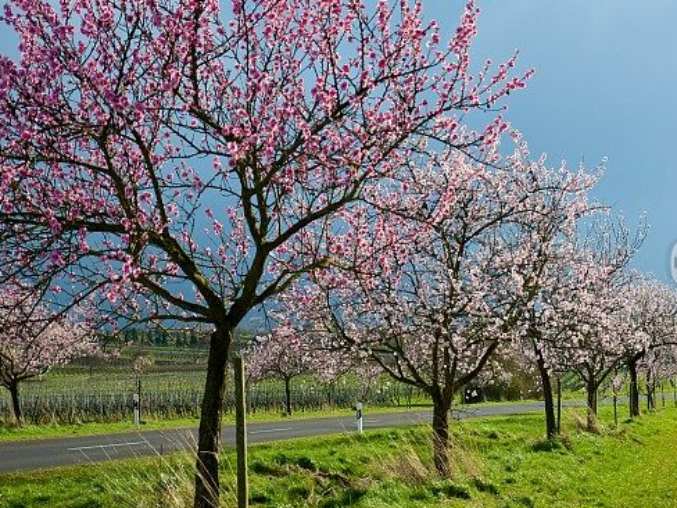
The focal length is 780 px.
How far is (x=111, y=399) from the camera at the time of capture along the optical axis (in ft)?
160

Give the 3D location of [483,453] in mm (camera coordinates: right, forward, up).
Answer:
(4087, 21736, -5622)

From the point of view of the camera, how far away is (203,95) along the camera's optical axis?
11198mm

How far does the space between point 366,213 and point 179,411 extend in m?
37.4

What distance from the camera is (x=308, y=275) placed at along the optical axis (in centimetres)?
1201

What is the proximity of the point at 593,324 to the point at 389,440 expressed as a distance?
803cm

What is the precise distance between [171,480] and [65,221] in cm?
470

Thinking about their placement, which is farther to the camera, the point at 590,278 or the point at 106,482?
the point at 590,278

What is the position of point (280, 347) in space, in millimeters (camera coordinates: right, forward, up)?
(-1402, 19635, -2322)

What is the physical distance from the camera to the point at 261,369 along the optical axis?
163 ft

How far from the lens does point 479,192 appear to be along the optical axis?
63.1ft

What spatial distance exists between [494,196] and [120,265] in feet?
40.4

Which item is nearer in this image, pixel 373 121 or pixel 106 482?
pixel 373 121

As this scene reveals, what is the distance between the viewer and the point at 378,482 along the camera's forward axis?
15583mm

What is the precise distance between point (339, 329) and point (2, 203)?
337 inches

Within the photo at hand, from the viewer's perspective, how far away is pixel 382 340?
1695cm

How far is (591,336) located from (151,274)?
19.4 meters

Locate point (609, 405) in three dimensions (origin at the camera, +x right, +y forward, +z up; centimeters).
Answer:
(2057, 5758, -1156)

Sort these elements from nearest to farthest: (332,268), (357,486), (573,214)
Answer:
1. (332,268)
2. (357,486)
3. (573,214)

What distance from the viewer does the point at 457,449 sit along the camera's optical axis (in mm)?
17408

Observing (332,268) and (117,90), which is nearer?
(117,90)

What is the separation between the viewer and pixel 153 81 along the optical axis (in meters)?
10.3

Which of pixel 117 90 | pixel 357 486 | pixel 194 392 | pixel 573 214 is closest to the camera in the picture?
pixel 117 90
